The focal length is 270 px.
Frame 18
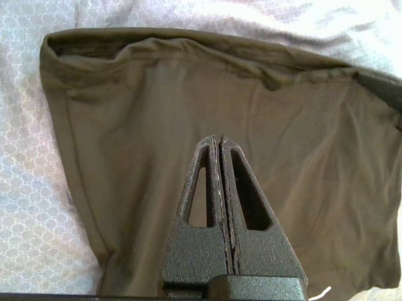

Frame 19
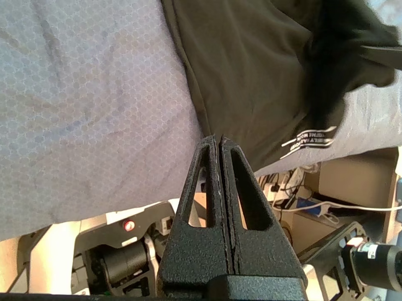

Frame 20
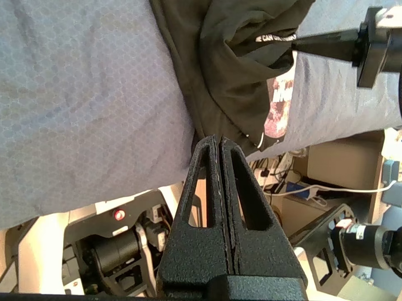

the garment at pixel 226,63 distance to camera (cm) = 29.9
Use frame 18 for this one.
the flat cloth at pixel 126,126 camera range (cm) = 21.1
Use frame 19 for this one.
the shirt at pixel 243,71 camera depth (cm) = 35.3
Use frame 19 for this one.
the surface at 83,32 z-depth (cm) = 23.7
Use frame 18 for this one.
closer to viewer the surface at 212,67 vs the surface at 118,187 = surface at 118,187
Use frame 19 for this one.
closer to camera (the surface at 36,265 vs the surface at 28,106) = surface at 28,106
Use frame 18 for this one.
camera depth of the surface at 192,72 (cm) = 24.2
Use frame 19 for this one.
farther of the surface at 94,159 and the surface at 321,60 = surface at 321,60
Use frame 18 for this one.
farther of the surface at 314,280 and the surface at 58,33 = surface at 314,280
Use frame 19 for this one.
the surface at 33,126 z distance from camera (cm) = 22.3
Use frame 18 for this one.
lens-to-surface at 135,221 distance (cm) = 21.2
